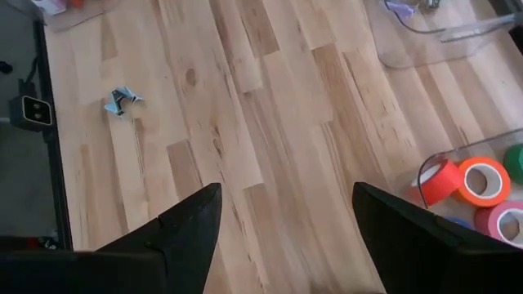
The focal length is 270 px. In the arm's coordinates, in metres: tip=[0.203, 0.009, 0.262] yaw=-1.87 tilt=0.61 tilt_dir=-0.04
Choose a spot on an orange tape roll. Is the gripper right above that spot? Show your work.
Orange tape roll: at (493, 196)
Where the gripper would land: (308, 203)
Gap right in the picture ≈ 0.223 m
Gap up in the picture ≈ 0.008 m
Picture right, in the arm's axes = (cos(yaw), sin(yaw)) = (cos(-1.87), sin(-1.87)) = (-0.295, -0.956)
Picture up, in the arm's axes = (-sin(yaw), cos(yaw)) = (0.956, -0.295)
Move = gap right * picture right + gap up * picture up = 0.223 * (-0.295, -0.956) + 0.008 * (0.956, -0.295) = (-0.058, -0.216) m
New position = tip + move = (0.203, 0.009) + (-0.058, -0.216) = (0.145, -0.207) m
Distance to move = sqrt((-0.058)^2 + (-0.216)^2) = 0.224 m
Lined up (within 0.02 m)? 0.224 >= 0.02, so no
